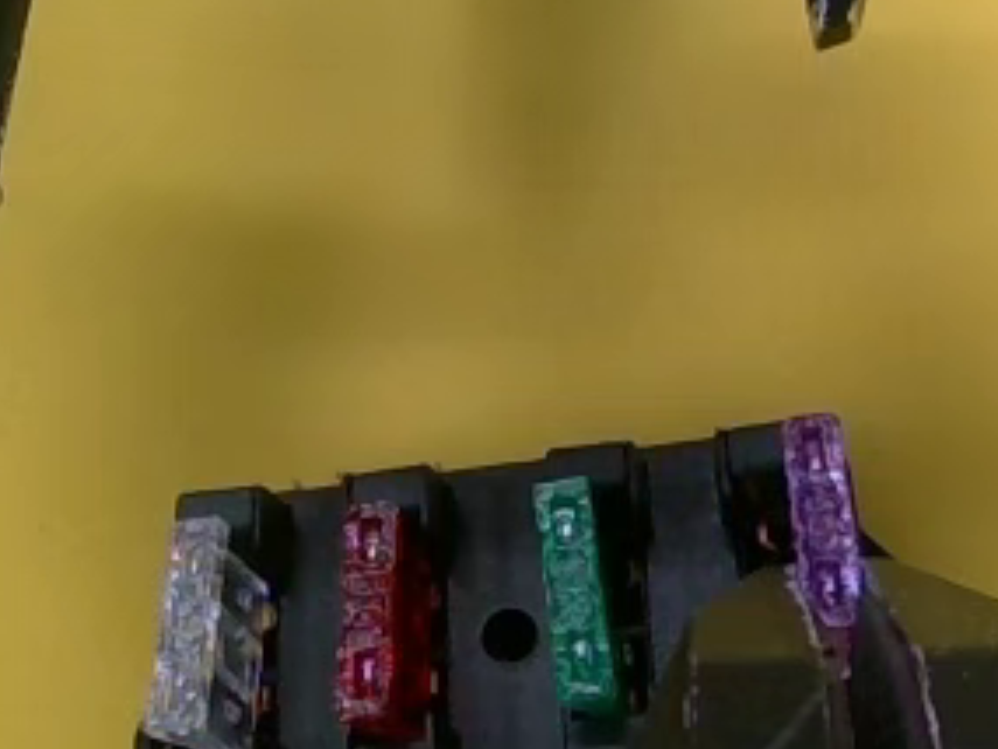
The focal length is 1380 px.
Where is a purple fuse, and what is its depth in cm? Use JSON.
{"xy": [831, 575], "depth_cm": 10.0}
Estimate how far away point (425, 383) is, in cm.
15.6
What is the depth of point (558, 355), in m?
0.156
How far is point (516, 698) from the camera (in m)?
0.119
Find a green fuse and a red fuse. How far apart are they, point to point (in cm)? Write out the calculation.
Green fuse: at (583, 645), depth ≈ 11.3 cm
Red fuse: at (386, 593), depth ≈ 11.4 cm
Offset in the image plane ≈ 1.7 cm
Depth offset = 11.4 − 11.3 = 0.1 cm
Distance = √(offset in the image plane² + depth offset²) = √(1.7² + 0.1²) = 1.7 cm
